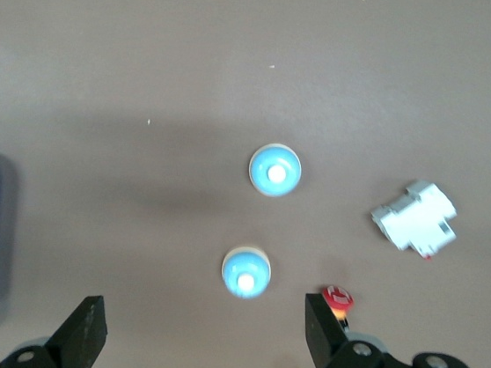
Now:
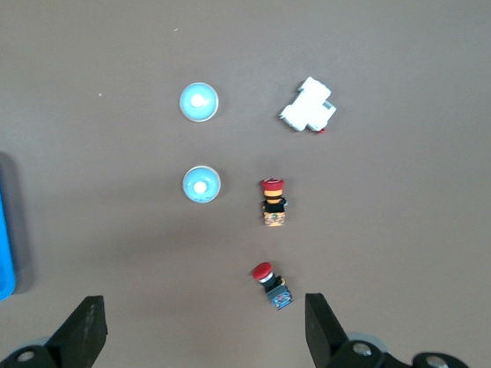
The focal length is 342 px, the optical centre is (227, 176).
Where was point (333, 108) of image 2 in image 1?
[451, 234]
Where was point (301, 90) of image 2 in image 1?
[416, 196]
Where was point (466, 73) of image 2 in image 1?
out of view
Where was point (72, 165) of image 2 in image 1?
[89, 199]
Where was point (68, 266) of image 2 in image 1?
[51, 315]
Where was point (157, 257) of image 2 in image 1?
[163, 337]
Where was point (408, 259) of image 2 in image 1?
out of view
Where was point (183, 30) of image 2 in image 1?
[281, 70]
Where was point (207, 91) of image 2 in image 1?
[290, 161]
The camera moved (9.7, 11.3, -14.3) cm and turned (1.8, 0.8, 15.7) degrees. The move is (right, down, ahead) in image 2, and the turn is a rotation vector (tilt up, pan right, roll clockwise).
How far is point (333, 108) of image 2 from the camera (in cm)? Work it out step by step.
Match in image 1: (451, 234)
Lens distortion: small
Without the rotation = (451, 234) rotated by (-1.8, -0.8, -15.7) degrees = (454, 182)
Parallax in x = 454 - 333 = 121 px
Pixels from centre = 454 - 227 = 227 px
Depth = (focal length · move right - pixels from centre · move ahead) / parallax = (342 · 9.7 - 227 · (-14.3)) / 121 = (3317.4 - (-3246.1)) / 121 = 6563.5 / 121 = 54.2 cm
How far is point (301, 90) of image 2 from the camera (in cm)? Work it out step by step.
Match in image 1: (416, 196)
Lens distortion: small
Without the rotation = (416, 196) rotated by (-1.8, -0.8, -15.7) degrees = (410, 156)
Parallax in x = 410 - 301 = 109 px
Pixels from centre = 410 - 227 = 183 px
Depth = (focal length · move right - pixels from centre · move ahead) / parallax = (342 · 9.7 - 183 · (-14.3)) / 109 = (3317.4 - (-2616.9)) / 109 = 5934.3 / 109 = 54.4 cm
